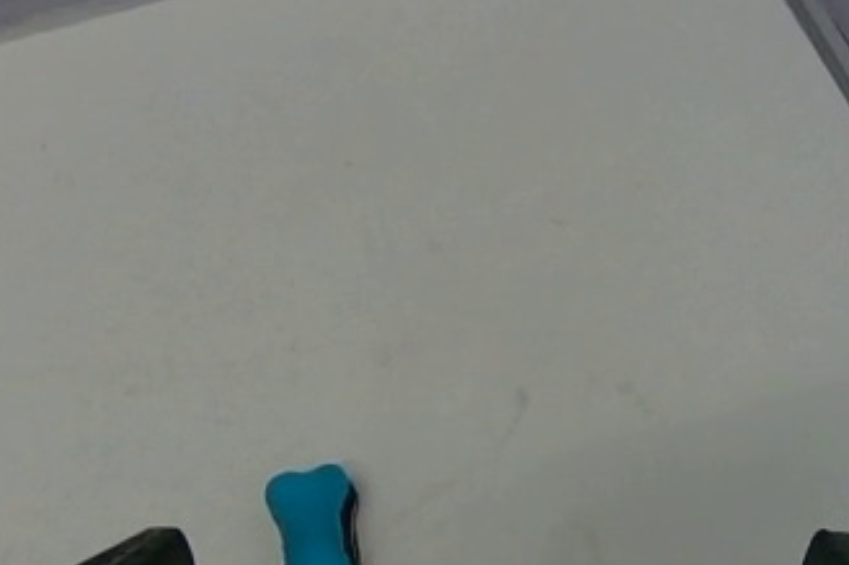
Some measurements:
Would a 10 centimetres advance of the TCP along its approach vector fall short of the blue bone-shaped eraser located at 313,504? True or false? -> True
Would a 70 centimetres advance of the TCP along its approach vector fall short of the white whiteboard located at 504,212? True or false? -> False
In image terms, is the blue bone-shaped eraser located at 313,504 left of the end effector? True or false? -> True
